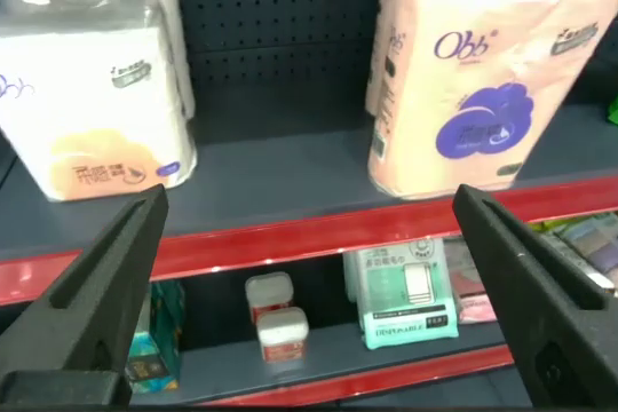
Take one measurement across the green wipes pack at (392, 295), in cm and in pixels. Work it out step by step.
Actual size ~ 17.8 cm
Opposite edges: (357, 302), (450, 286)
Size in the image = sqrt((450 - 357)**2 + (302 - 286)**2) = 94 px
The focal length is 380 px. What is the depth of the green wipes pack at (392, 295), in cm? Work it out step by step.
Distance = focal length * actual size / size in the image = 380 * 17.8 / 94 = 72.0 cm
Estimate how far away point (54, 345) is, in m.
0.071
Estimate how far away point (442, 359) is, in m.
0.672
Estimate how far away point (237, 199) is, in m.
0.376
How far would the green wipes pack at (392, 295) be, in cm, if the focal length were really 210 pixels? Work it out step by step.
Distance = focal length * actual size / size in the image = 210 * 17.8 / 94 = 39.8 cm
